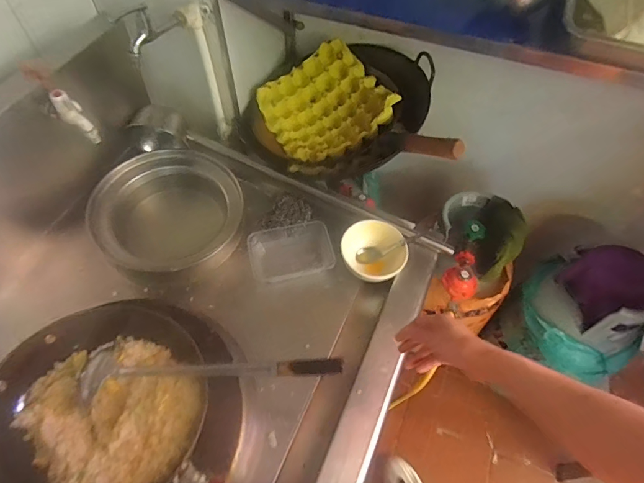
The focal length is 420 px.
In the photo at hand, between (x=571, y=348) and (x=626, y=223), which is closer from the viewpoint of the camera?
(x=571, y=348)

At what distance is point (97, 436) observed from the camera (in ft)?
2.09

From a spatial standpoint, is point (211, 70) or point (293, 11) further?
point (293, 11)

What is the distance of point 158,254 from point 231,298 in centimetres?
18.9

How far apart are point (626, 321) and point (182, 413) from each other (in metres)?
0.93

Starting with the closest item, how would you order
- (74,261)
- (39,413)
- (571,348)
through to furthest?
(39,413)
(74,261)
(571,348)

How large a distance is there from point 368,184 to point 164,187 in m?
0.64

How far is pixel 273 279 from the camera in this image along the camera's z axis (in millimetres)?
872

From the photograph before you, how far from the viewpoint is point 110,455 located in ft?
1.98

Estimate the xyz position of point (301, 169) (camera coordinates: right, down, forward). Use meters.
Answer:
(-0.046, -0.167, 0.961)

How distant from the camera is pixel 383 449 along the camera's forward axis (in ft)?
4.47

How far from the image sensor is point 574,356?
1.01 meters

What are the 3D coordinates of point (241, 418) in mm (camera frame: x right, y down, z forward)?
(-133, 290, 687)

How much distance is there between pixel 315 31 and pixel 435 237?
634 millimetres

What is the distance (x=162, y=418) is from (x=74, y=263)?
1.366 feet

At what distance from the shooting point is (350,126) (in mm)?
1017

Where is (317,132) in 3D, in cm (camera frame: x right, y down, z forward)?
(-1.0, -26.2, 100.4)

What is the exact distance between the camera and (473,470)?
1.33m

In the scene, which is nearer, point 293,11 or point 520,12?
point 520,12

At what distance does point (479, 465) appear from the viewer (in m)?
1.33

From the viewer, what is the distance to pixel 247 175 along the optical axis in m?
0.97

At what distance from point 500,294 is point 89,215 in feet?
3.21

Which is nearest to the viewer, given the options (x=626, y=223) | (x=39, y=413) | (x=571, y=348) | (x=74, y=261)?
(x=39, y=413)
